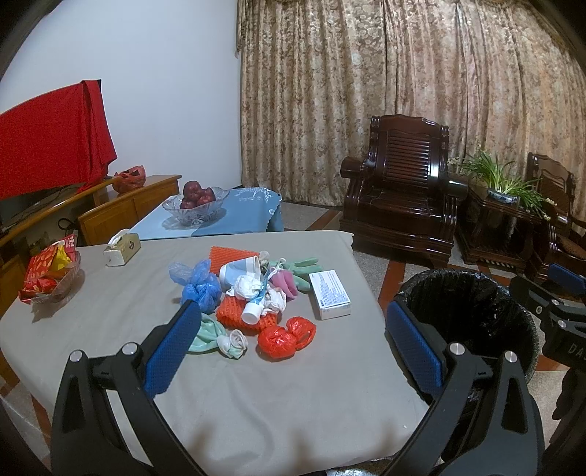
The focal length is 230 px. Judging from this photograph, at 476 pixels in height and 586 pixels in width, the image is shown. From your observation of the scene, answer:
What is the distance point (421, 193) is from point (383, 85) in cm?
104.2

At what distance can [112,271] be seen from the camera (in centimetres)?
50.7

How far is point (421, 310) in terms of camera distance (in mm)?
422

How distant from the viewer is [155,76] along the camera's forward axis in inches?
49.88

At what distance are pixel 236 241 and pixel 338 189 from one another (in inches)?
72.53

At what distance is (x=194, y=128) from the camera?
6.124 ft

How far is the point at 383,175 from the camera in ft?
5.69

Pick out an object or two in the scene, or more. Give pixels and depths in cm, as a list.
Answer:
- table (256,395): 25.0 cm

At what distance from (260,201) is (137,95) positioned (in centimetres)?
151.7

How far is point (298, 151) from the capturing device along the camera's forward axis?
2280 millimetres

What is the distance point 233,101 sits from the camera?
2.23m

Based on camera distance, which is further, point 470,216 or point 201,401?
point 470,216

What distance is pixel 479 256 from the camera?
4.060 feet

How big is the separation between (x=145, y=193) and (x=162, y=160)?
0.61 metres

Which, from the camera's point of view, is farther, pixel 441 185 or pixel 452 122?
pixel 452 122

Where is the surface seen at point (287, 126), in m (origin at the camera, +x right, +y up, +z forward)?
(-0.081, 1.222, 2.205)

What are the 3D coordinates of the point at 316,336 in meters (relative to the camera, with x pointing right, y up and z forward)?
(0.036, -0.157, 0.345)

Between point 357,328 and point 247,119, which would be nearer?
point 357,328
